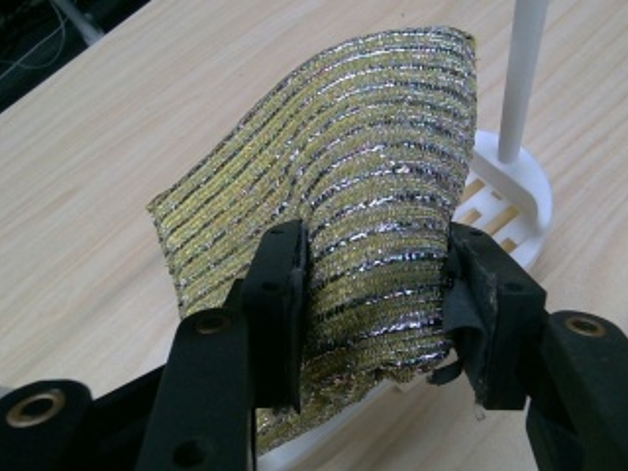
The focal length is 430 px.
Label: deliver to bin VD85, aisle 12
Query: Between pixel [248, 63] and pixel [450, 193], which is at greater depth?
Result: Pixel [248, 63]
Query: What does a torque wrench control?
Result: How tightly a fastener is turned
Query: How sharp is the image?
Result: Slightly soft and grainy
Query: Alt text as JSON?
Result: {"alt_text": "A black gripper holding a gold and silver striped cloth near a white plastic rack"}
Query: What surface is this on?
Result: It's on a pale surface with a wood-grain look.
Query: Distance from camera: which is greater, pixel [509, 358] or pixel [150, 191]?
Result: Pixel [150, 191]
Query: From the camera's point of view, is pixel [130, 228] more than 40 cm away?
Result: No
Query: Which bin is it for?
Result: VD85
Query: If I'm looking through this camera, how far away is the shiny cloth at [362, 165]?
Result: 9.2 cm
